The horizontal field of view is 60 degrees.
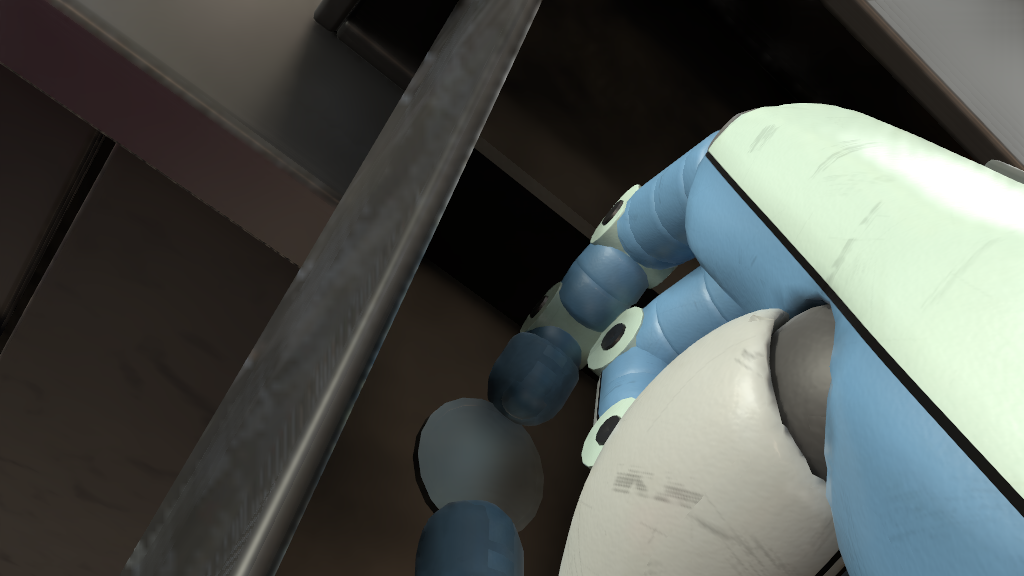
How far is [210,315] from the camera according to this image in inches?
12.55

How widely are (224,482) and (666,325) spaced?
0.069m

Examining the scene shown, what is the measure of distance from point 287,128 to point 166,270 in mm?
103

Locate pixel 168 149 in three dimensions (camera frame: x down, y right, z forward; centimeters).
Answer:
(-3.6, -9.0, 23.2)

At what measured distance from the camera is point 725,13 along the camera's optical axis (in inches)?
14.20

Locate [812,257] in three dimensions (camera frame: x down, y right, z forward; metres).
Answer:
(-0.003, 0.028, 0.082)

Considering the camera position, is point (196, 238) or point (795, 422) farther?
point (196, 238)

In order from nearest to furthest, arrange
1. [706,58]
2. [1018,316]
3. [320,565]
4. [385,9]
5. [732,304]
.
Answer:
[1018,316]
[732,304]
[320,565]
[385,9]
[706,58]

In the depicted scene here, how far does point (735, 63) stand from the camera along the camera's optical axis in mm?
351

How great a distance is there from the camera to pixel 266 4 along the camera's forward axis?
0.804ft

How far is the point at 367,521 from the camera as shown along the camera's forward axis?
0.168 metres

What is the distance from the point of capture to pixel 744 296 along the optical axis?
9.6cm

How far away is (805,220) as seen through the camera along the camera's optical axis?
8.6 centimetres

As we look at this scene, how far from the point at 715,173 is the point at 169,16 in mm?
169

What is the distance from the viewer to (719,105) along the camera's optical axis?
1.075ft

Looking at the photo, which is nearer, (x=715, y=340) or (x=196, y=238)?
(x=715, y=340)

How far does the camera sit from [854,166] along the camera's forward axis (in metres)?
0.087

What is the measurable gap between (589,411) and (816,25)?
21.8 centimetres

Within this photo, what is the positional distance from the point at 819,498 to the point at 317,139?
188 millimetres

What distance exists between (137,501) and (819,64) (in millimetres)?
390

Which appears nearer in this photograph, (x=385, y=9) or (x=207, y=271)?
(x=385, y=9)

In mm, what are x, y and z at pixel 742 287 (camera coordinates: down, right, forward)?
(0, 25, 96)

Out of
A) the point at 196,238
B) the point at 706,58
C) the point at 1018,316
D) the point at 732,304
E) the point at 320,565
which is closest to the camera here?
the point at 1018,316
